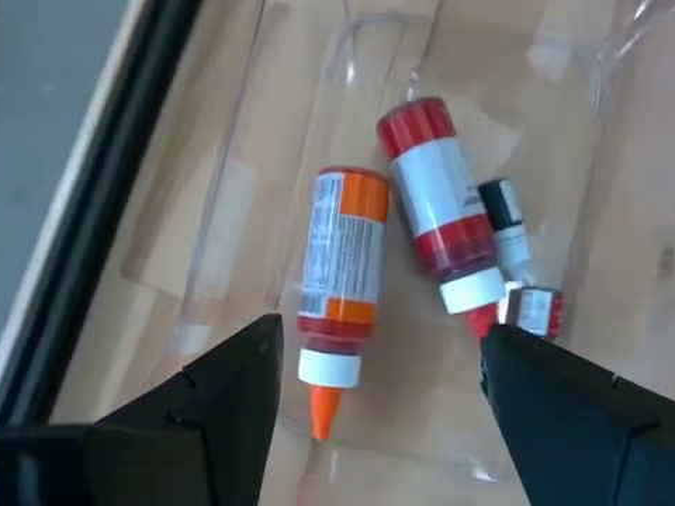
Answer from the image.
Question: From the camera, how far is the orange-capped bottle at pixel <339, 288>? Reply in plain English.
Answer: The camera sees the orange-capped bottle at pixel <339, 288> at a depth of 20.3 cm.

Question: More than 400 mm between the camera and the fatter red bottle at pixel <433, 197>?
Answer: no

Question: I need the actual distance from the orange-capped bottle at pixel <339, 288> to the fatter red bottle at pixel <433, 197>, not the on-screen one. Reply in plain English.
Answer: Measured in 3D, the distance from the orange-capped bottle at pixel <339, 288> to the fatter red bottle at pixel <433, 197> is 6.3 cm.

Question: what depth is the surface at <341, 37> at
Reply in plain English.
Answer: The distance between the lens and the surface at <341, 37> is 27.3 cm.

